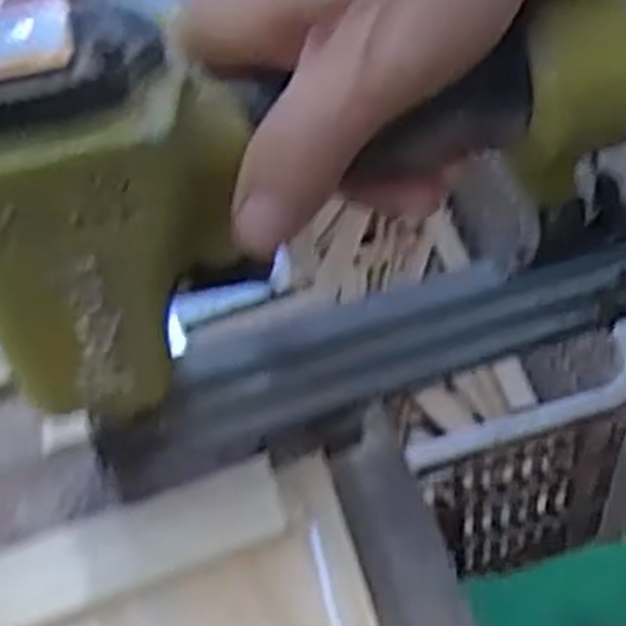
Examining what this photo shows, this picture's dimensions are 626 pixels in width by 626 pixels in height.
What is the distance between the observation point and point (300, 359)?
1.106 feet

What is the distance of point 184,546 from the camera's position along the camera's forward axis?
0.344 m

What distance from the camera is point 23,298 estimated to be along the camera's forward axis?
249 mm

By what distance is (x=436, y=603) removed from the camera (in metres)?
0.336

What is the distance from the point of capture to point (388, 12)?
9.44 inches

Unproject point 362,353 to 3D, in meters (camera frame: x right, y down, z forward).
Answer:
(0.016, 0.013, 0.345)

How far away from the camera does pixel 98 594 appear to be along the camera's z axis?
338 mm

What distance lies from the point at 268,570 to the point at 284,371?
0.208 feet

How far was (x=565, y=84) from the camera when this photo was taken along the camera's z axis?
28.7 centimetres

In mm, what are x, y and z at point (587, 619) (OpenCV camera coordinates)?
(118, 131, 454)

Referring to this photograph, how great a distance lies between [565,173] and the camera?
315 mm

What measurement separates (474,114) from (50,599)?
19.9cm

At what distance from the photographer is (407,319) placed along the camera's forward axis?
0.346 meters

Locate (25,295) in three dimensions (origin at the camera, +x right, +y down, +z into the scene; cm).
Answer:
(-6.8, -0.4, 24.9)
